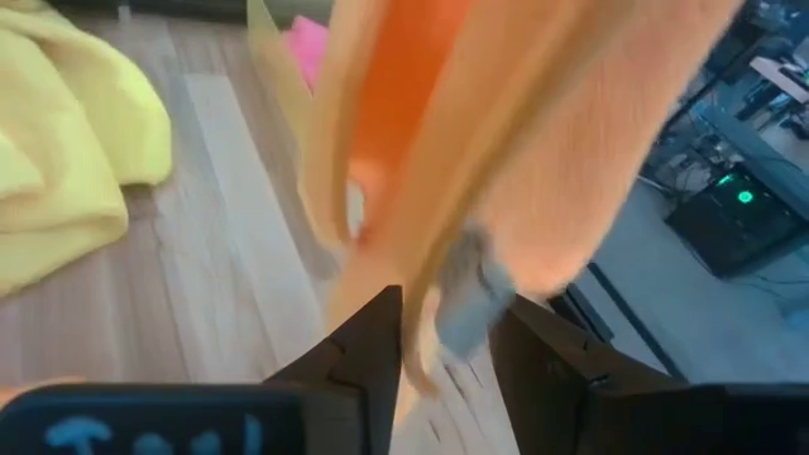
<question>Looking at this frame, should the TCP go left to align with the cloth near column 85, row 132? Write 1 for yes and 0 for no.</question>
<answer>1</answer>
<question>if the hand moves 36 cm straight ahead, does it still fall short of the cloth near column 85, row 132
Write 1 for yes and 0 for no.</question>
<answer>0</answer>
